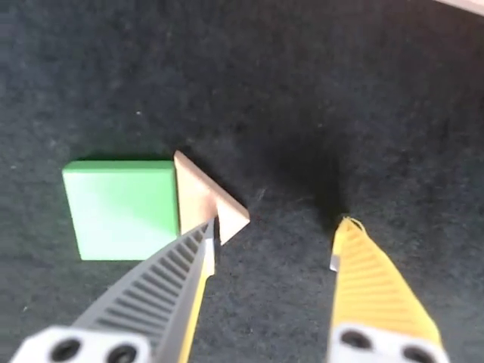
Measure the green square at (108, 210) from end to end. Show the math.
Physical size ≈ 3.5 cm
Endpoints: (70, 210), (177, 210)
Size in the image = 177 − 70 = 107 px
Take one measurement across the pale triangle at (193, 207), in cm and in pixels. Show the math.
Physical size ≈ 1.9 cm
Endpoints: (180, 223), (215, 183)
Size in the image = √((215 − 180)² + (223 − 183)²) = 53 px
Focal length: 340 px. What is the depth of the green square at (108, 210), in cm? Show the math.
Distance = focal length × physical size / size in the image = 340 × 3.5 / 107 = 11.1 cm
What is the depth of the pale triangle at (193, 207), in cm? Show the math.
Distance = focal length × physical size / size in the image = 340 × 1.9 / 53 = 12.2 cm
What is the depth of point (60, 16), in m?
0.097
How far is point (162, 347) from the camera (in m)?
0.073
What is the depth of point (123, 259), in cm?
12.2
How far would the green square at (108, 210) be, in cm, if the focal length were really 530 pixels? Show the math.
Distance = focal length × physical size / size in the image = 530 × 3.5 / 107 = 17.3 cm
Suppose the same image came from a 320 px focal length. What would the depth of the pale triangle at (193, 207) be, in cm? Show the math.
Distance = focal length × physical size / size in the image = 320 × 1.9 / 53 = 11.5 cm
